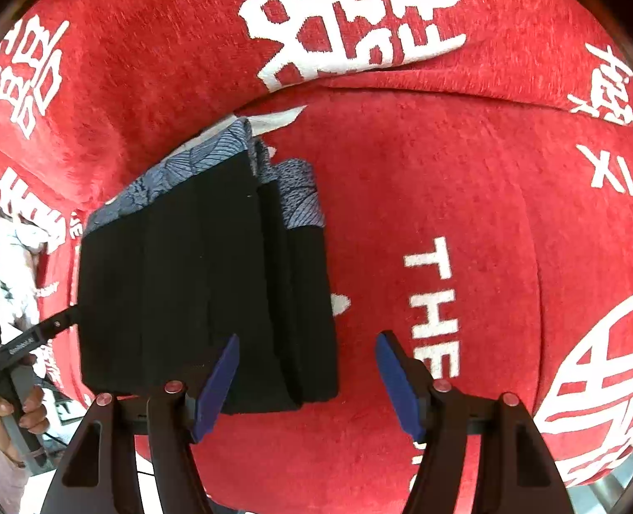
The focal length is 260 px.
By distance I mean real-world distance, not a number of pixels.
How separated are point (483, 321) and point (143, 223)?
281mm

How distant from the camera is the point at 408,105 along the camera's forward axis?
0.660 feet

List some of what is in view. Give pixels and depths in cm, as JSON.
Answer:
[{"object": "waistband", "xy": [175, 170], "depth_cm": 16.8}, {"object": "pants", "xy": [197, 295], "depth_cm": 15.3}]

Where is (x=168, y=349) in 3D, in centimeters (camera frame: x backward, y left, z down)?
(-14.9, 10.3, 6.4)

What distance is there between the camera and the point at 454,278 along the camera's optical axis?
0.542 feet

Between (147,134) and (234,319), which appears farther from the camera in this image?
(147,134)

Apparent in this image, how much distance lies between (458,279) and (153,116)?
314 mm

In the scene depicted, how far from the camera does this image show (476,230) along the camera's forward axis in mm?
169

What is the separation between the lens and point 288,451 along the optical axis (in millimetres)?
168

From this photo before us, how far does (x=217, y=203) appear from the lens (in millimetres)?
158

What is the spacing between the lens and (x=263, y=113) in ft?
0.755

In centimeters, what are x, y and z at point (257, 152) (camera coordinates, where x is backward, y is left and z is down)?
(-17.1, 4.2, -7.6)

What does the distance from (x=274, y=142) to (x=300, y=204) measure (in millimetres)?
104

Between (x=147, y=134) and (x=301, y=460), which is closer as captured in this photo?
(x=301, y=460)

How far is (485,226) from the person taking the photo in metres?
0.168

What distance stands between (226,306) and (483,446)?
148 millimetres

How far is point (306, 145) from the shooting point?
0.219m

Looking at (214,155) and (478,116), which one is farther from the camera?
(478,116)
